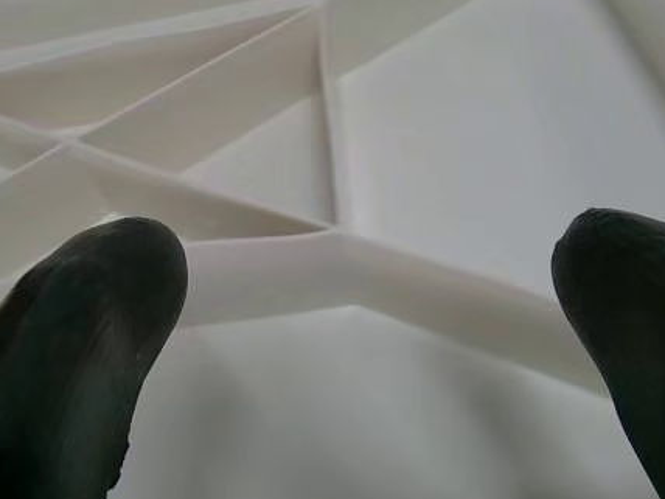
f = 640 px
What distance is pixel (438, 151) from the camera at? Use cm. A rough figure will do. Spell it out.
Answer:
eighteen centimetres
What distance is pixel (470, 176) from the camera at? Use cm. A rough figure will do. Spell it out.
Answer:
seventeen centimetres
What distance is pixel (36, 48) from the camera at? Use cm. A rough figure will do. Spell it out.
Answer:
twenty-two centimetres
What distance is pixel (622, 131) from the camera at? Use cm. A rough figure will do. Spell it out.
Answer:
seventeen centimetres
What distance is pixel (648, 109) from the camera at? Use cm. A rough figure will do. Spell it out.
Answer:
seventeen centimetres
What distance is pixel (114, 289) from the camera at? Use cm. A rough figure will do. Spell it out.
Answer:
eight centimetres
What's the depth to pixel (114, 164)? Use cm. A rough figure will do. Spell it out.
Answer:
sixteen centimetres
How far do you reckon pixel (114, 289) is from pixel (622, 131)? Use cm. A rough figure will do. Spell it out.
Answer:
fifteen centimetres
